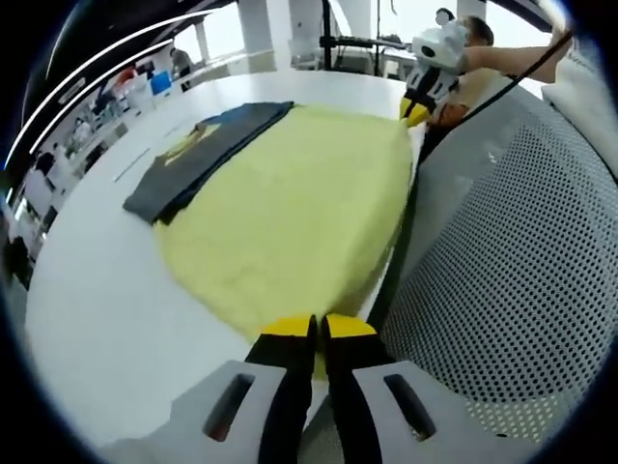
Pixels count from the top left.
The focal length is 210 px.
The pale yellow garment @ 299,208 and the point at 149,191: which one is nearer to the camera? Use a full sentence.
Of the point at 149,191 and the pale yellow garment @ 299,208, the one nearer the lens is the pale yellow garment @ 299,208.

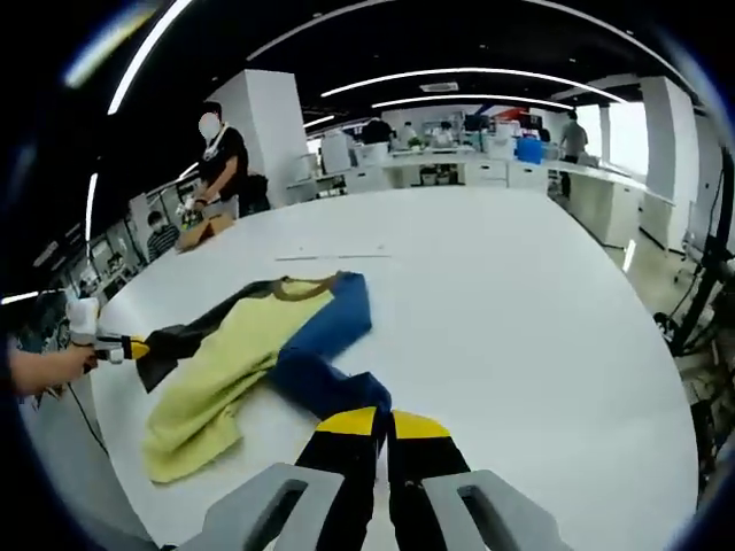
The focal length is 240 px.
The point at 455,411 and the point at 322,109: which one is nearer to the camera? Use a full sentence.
Of the point at 322,109 and the point at 455,411, the one nearer the lens is the point at 455,411.

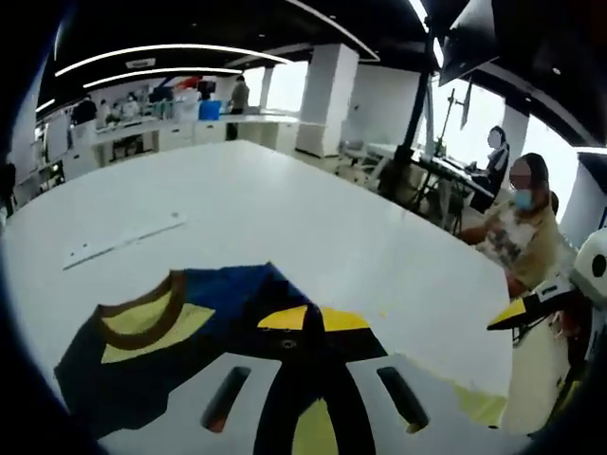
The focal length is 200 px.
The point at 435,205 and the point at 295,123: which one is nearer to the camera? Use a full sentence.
Of the point at 295,123 and the point at 435,205, the one nearer the lens is the point at 435,205.

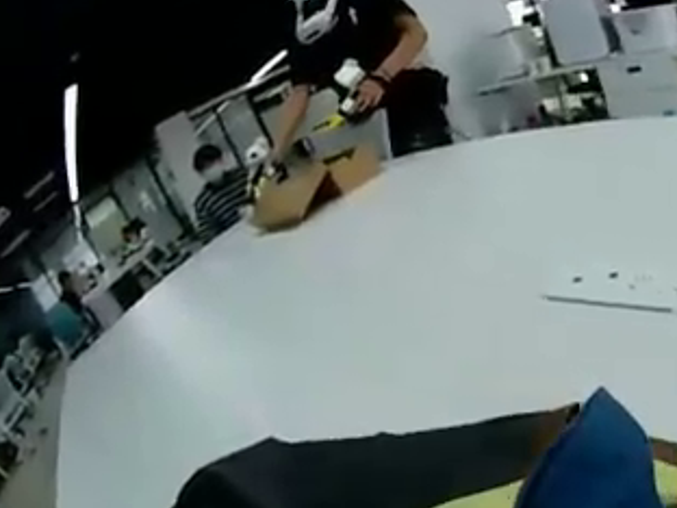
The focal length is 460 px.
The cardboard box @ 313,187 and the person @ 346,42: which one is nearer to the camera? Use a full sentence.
Of the person @ 346,42 and the cardboard box @ 313,187, the one nearer the lens is the cardboard box.

